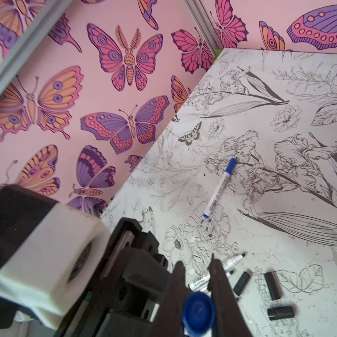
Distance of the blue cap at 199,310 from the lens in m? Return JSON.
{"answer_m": 0.077}
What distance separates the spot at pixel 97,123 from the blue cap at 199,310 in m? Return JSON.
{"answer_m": 0.641}
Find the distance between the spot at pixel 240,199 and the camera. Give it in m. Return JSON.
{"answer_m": 0.371}
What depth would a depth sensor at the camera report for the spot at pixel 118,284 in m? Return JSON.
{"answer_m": 0.137}
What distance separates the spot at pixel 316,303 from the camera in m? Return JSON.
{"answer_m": 0.236}
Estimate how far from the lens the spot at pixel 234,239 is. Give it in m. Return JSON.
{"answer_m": 0.348}
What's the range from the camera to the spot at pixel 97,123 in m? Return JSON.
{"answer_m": 0.644}
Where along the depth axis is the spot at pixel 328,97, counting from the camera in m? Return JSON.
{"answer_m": 0.326}
